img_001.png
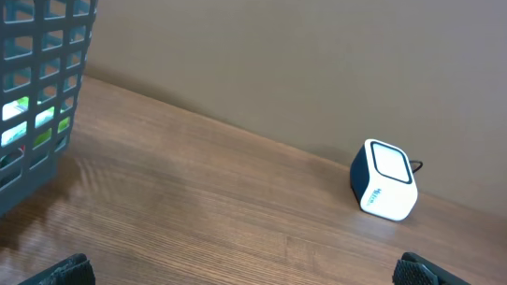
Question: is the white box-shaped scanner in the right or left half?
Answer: Right

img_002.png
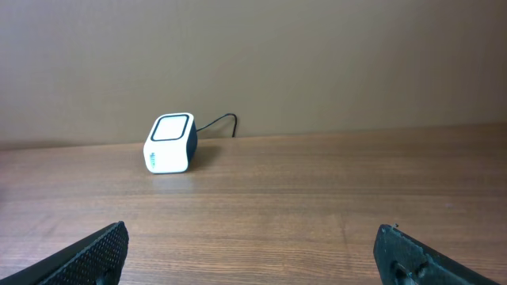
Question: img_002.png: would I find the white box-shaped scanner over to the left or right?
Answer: Left

